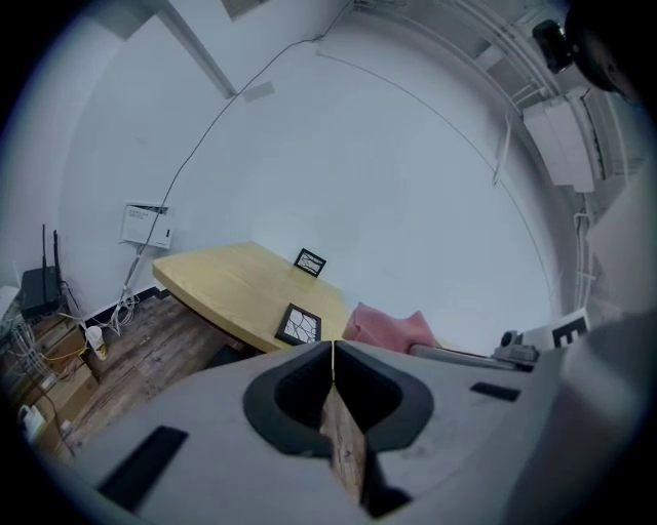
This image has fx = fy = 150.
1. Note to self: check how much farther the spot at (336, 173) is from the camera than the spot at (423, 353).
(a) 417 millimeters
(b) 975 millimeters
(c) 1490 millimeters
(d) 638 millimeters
(d)
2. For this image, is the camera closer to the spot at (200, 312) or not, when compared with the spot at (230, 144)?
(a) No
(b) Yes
(b)
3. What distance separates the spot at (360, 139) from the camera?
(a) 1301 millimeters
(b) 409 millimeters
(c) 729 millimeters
(c)
